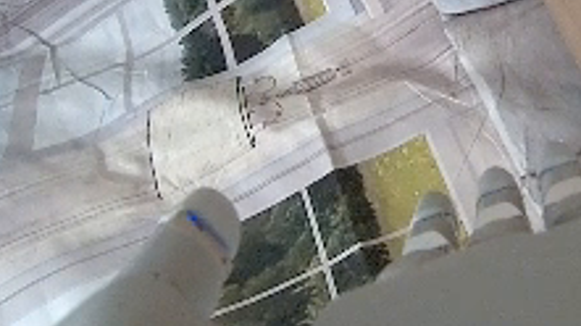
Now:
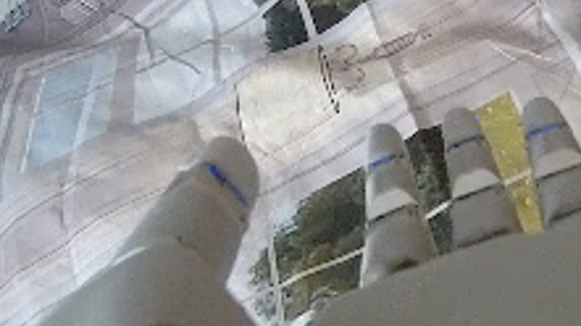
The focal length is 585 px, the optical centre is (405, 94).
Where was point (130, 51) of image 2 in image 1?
[33, 69]
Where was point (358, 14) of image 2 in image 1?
[279, 46]
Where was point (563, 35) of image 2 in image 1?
[478, 80]
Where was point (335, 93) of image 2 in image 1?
[251, 127]
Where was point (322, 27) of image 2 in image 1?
[241, 57]
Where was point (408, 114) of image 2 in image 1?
[324, 152]
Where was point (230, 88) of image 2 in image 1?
[141, 116]
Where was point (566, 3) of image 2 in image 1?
[482, 49]
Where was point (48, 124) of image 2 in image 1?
out of view
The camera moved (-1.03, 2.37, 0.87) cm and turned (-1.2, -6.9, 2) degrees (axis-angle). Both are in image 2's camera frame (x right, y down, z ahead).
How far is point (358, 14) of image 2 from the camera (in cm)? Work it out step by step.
Same point in image 1: (279, 46)
Lens distortion: small, but non-square pixels can throw off triangulation
Estimated depth ~ 66.6 cm
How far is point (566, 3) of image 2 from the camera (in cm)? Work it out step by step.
Same point in image 1: (482, 49)
Lens distortion: small, but non-square pixels can throw off triangulation
Estimated depth ~ 56.8 cm
